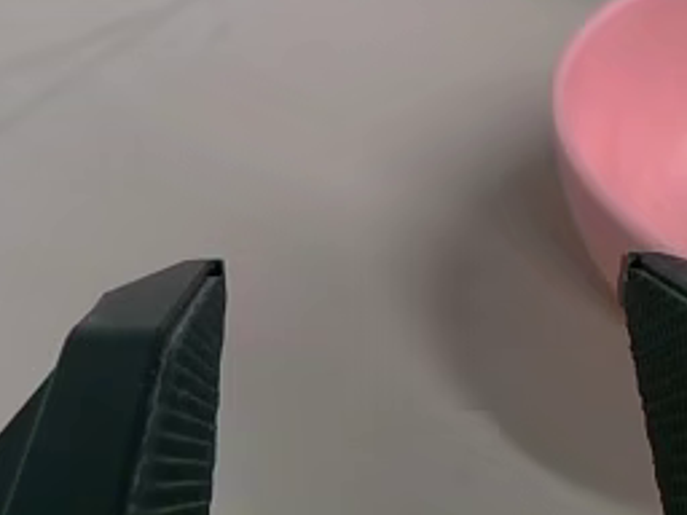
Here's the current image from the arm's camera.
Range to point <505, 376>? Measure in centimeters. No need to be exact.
24 centimeters.
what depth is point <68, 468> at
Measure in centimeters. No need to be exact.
7 centimeters.
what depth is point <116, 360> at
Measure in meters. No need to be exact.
0.07 meters.
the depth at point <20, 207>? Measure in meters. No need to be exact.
0.29 meters.
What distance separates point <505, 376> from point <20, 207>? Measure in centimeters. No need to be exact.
14 centimeters.
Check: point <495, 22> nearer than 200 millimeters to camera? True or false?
False.
